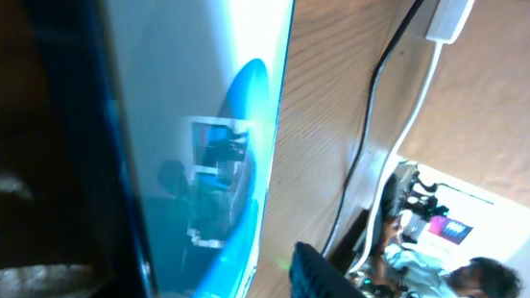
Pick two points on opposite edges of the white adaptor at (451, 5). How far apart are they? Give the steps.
True size ≈ 3.0 cm
Edge pixels: (440, 1), (468, 13)
Apparent size = √((468 − 440)² + (13 − 1)²) = 30 px
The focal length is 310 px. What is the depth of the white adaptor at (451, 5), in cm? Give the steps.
Depth = focal length × true size ÷ apparent size = 310 × 3.0 ÷ 30 = 31.0 cm
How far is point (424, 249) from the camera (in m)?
2.510
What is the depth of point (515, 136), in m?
0.672
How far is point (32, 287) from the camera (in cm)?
6.5
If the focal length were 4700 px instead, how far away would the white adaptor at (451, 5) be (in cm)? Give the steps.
Depth = focal length × true size ÷ apparent size = 4700 × 3.0 ÷ 30 = 470.0 cm
